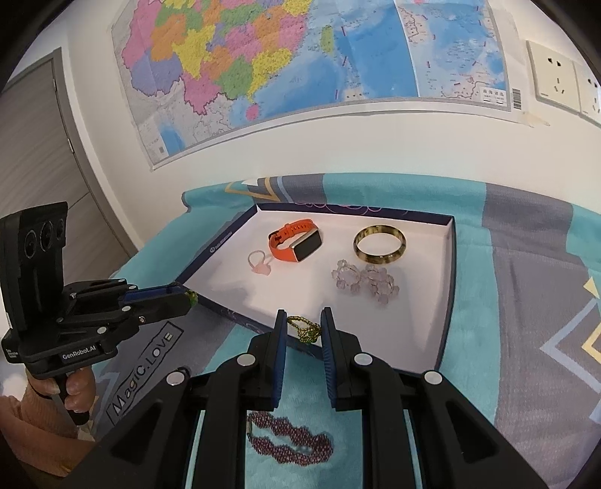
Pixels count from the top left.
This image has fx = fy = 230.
Prompt: point (471, 237) vs point (298, 122), which is further away
Answer in a sentence.
Response: That's point (298, 122).

Prompt: Depth reading at point (334, 159)? Tell me briefly.
Response: Maybe 34.2 cm.

Prompt: Estimate the distance from the camera to point (414, 352). Tell me briefly.
Response: Roughly 15.6 cm.

Prompt: Quick one: point (308, 301) nearer the lens than point (451, 343)? Return a boolean.
Response: false

Prompt: What's the range from the camera to point (441, 182)? Tell me briefly.
Response: About 26.5 cm from the camera.

Prompt: Please compute the straight-line distance between point (334, 159) and point (441, 182). Tell me briefly.
Response: roughly 17.0 cm

